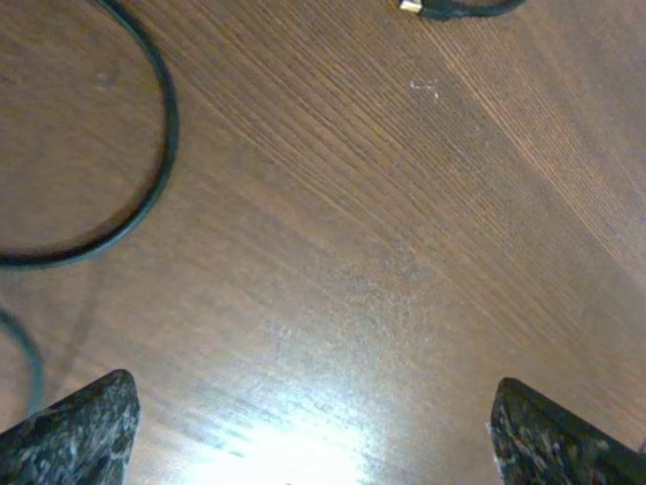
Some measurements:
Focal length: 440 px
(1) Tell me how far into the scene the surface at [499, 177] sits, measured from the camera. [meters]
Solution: 0.296 m, roughly.
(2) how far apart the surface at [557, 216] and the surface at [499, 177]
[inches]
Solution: That's roughly 2.6 in.
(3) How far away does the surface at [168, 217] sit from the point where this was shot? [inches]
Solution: It's roughly 9.0 in from the lens.
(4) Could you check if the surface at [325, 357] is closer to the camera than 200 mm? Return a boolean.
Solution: False
